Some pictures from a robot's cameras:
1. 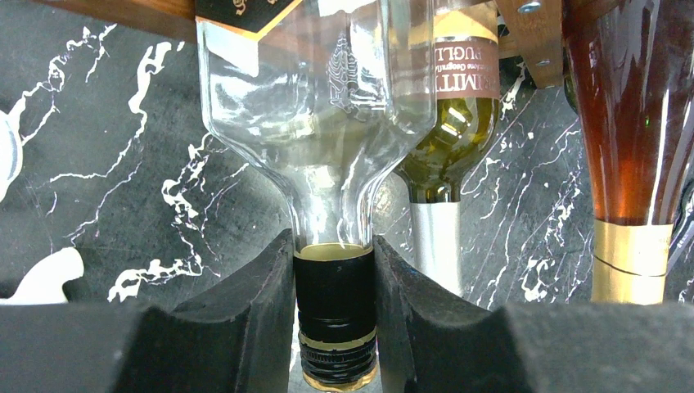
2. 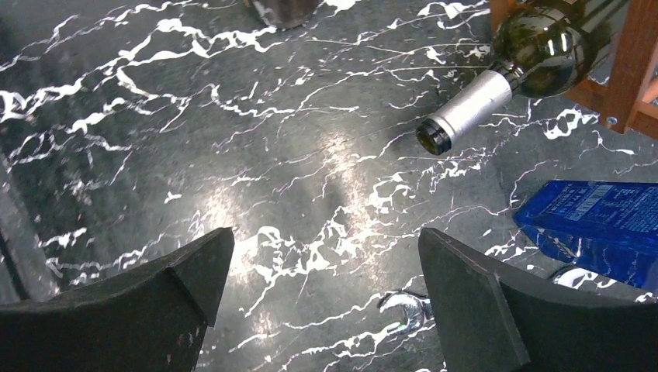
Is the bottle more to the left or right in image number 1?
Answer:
right
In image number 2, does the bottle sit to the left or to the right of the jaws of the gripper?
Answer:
right
